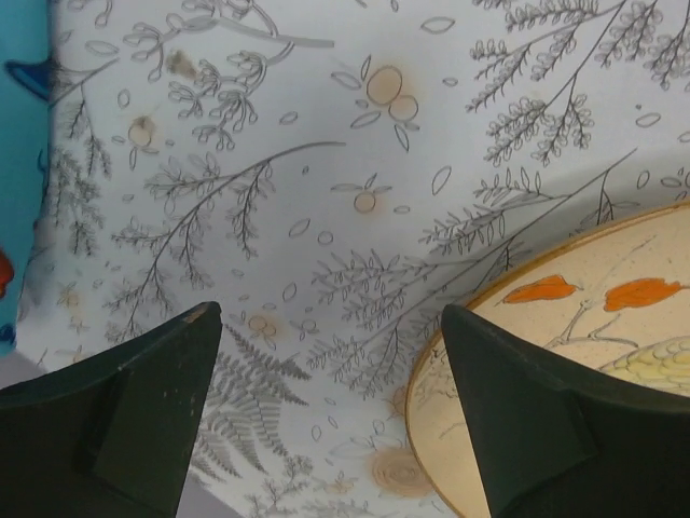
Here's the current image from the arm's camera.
Query: Does hugging the right side of the frame give less or more clearance from the tan plate located at column 605, row 299 than hugging the left side?
Result: Less
Query: Panning which way, right or left, would carry the tan plate located at column 605, row 299 out of view before it ever reaches the centre?
Result: Left
Query: If an object at the centre and the blue patterned cloth located at column 25, row 42 were listed from left to right, would the blue patterned cloth located at column 25, row 42 be listed before or after the centre object?
Result: Before
